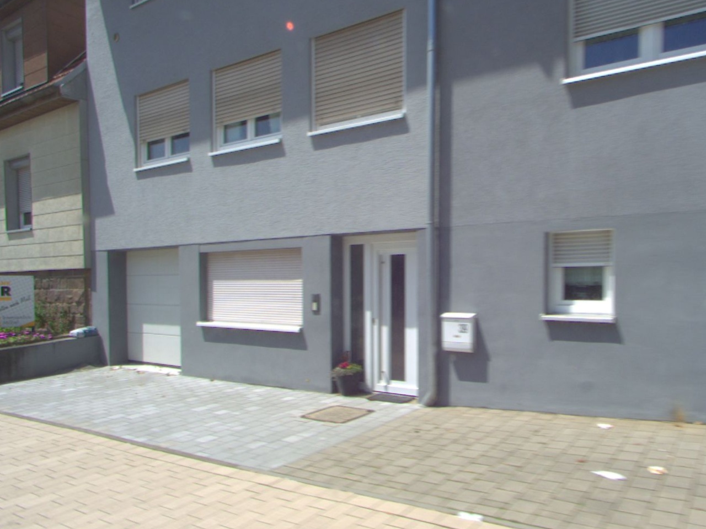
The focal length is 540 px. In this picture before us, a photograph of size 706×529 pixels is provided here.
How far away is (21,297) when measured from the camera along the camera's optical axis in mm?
10758

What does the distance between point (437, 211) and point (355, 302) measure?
78.3 inches

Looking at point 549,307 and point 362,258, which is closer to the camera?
point 549,307

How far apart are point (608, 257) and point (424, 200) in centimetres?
221

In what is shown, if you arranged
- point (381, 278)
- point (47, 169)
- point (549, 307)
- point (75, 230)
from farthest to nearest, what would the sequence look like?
1. point (47, 169)
2. point (75, 230)
3. point (381, 278)
4. point (549, 307)

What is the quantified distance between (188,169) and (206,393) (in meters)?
3.62

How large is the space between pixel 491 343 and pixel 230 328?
14.5 feet

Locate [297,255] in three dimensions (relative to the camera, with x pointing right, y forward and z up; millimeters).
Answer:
(-779, 7948, 108)

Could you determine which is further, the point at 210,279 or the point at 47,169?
the point at 47,169

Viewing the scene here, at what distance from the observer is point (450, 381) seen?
6.15 m

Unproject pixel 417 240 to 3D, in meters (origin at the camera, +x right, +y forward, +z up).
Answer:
(0.84, 6.88, 0.29)

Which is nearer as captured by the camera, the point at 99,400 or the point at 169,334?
the point at 99,400

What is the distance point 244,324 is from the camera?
28.1 feet

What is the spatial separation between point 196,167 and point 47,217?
476 centimetres

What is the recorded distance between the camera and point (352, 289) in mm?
7513

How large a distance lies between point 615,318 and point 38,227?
463 inches

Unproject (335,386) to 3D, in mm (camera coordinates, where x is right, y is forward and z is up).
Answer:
(-231, 7363, -1598)

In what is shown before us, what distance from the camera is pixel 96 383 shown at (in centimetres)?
900

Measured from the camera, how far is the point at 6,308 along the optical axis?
34.7 feet

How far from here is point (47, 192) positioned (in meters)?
12.1

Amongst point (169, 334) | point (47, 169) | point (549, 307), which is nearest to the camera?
point (549, 307)

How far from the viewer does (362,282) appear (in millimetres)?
7821

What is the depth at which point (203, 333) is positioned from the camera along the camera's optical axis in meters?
9.07
